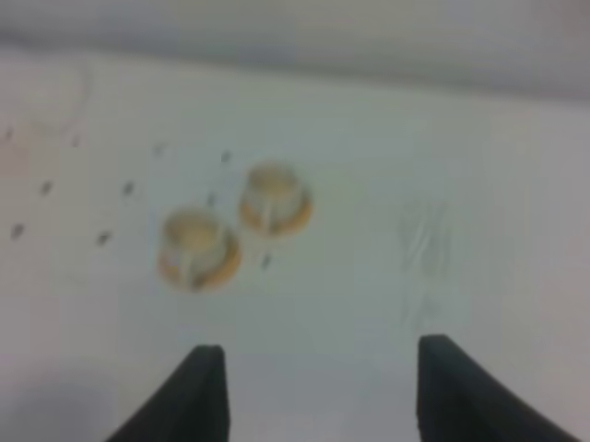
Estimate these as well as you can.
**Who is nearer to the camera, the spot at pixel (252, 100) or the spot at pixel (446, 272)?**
spot at pixel (446, 272)

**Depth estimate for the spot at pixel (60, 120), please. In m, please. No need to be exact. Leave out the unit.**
0.59

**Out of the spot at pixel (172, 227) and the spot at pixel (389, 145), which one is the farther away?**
spot at pixel (389, 145)

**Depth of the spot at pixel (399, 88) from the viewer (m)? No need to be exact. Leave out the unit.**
0.66

